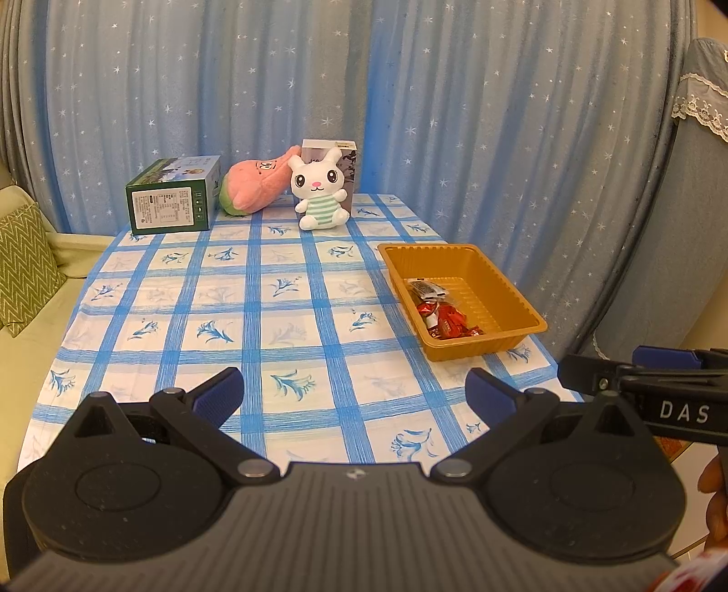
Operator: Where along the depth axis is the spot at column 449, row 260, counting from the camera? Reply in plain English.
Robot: The spot at column 449, row 260 sits 669 mm from the camera.
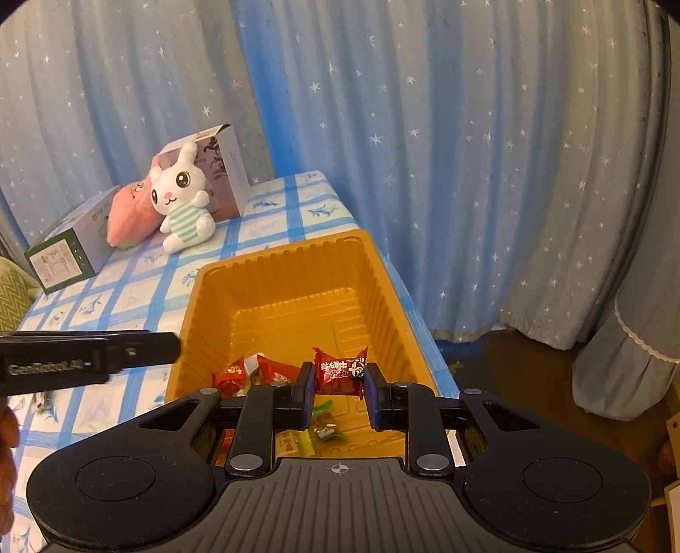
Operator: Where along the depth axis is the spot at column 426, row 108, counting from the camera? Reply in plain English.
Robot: The spot at column 426, row 108 sits 610 mm from the camera.
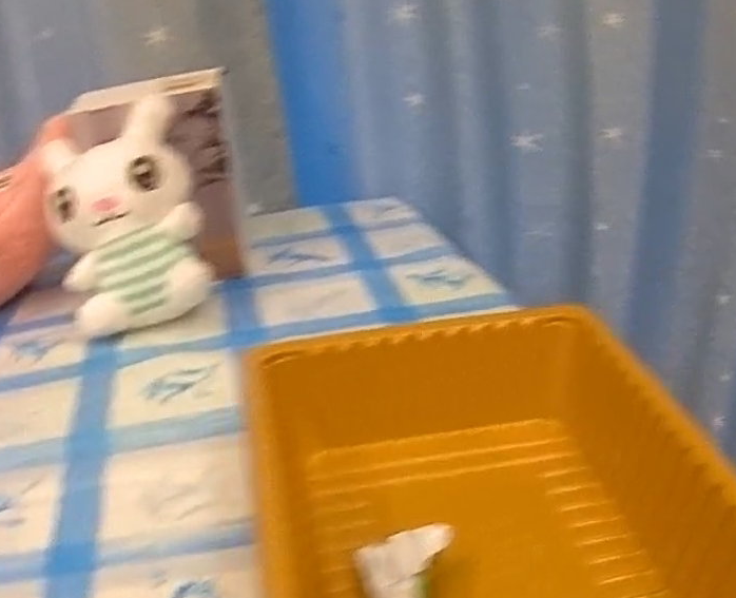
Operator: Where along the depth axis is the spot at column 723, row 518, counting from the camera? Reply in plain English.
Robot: The spot at column 723, row 518 sits 316 mm from the camera.
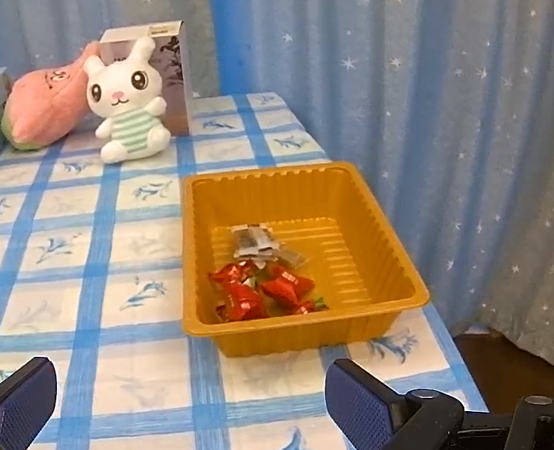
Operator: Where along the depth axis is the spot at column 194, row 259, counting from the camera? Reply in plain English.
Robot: The spot at column 194, row 259 sits 501 mm from the camera.
